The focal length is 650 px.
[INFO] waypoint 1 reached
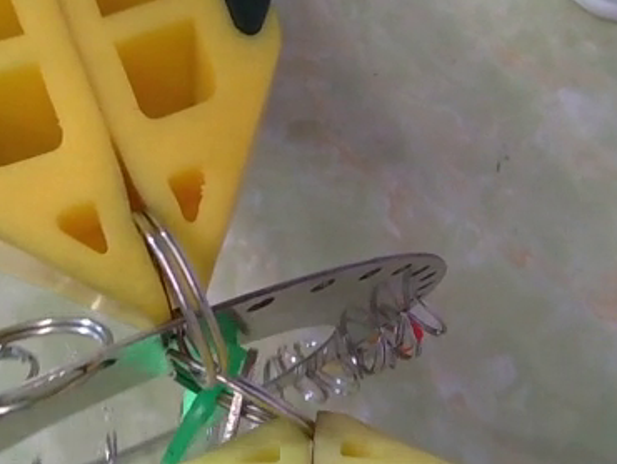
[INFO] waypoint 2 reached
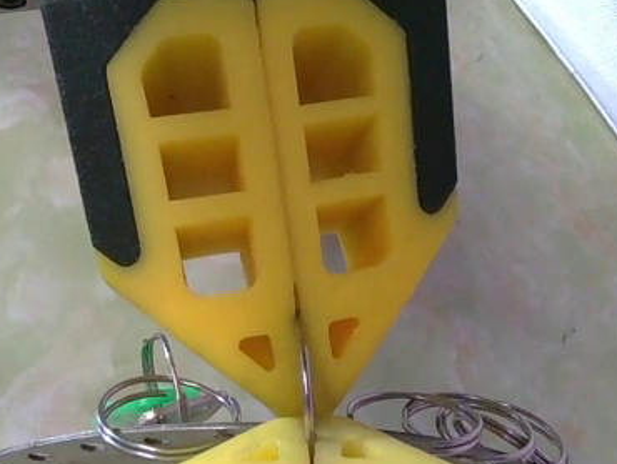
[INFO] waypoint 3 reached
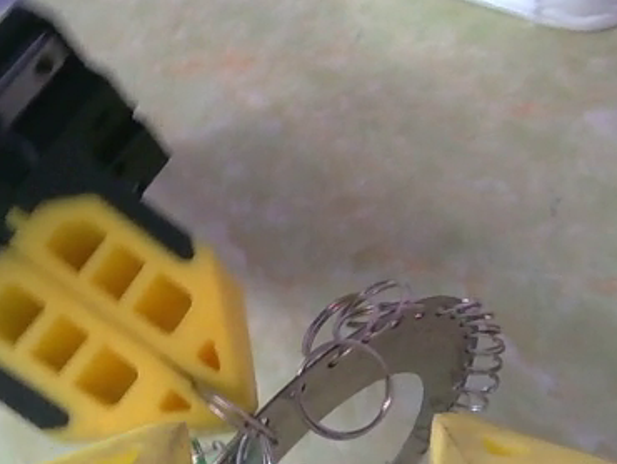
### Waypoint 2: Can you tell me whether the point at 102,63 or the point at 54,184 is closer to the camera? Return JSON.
{"result": "point at 102,63"}

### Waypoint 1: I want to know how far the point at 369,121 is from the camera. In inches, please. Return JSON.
{"result_in": 12.9}

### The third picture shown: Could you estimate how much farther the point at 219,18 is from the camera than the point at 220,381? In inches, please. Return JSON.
{"result_in": 14.3}

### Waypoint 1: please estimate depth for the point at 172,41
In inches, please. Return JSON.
{"result_in": 3.2}

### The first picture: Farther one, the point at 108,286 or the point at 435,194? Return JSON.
{"result": "point at 435,194"}

